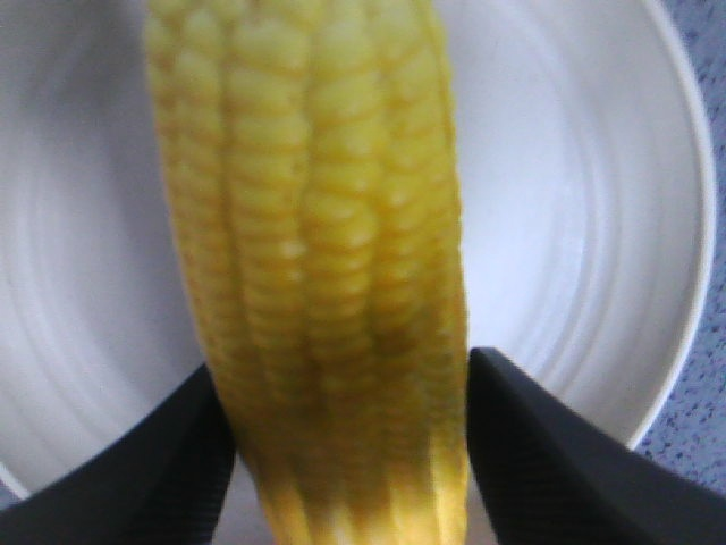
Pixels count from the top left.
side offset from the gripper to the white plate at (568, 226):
right: 0.06 m
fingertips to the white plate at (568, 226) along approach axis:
0.05 m
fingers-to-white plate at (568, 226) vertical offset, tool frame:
up: 0.02 m
